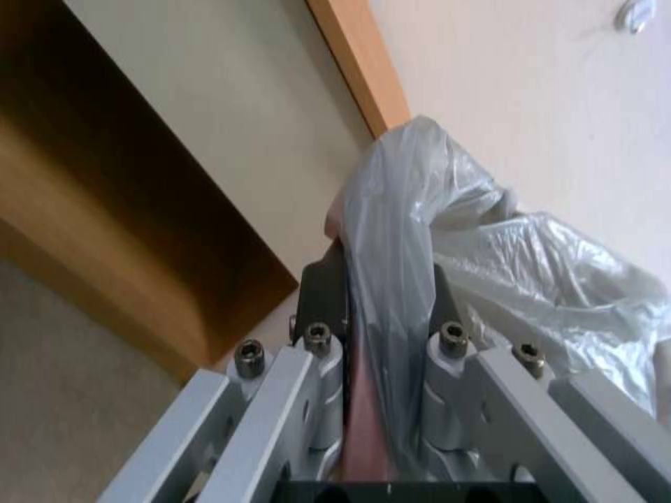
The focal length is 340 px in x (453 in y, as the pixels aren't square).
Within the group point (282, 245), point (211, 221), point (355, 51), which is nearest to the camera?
point (355, 51)

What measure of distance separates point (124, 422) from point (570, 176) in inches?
36.68

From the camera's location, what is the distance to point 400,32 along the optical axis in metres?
0.594

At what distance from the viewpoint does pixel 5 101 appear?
0.384 metres

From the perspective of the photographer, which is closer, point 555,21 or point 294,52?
point 294,52

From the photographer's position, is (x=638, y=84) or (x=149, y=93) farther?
(x=638, y=84)

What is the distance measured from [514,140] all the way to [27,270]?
0.832m

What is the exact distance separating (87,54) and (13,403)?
369mm

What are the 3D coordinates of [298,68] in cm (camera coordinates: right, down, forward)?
(-3.0, -10.9, 27.0)

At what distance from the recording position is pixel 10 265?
396 millimetres

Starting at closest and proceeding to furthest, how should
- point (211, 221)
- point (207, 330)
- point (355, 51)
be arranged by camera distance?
point (355, 51)
point (207, 330)
point (211, 221)

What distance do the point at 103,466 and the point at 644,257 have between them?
121.6 cm

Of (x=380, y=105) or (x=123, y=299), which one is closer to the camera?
(x=380, y=105)

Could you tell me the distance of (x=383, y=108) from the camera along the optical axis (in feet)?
0.977

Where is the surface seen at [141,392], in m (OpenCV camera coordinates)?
(-0.278, 0.152, 0.483)

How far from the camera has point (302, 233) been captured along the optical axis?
36.5cm

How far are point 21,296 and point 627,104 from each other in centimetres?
102.9

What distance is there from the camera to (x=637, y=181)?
779 mm

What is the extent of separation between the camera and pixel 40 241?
1.221 ft

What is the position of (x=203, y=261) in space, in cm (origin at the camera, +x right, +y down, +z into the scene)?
(-22.4, 1.3, 57.2)

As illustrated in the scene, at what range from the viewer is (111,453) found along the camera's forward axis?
0.428 meters

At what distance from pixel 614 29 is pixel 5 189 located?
91.4 cm

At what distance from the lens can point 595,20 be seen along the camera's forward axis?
59.2 cm
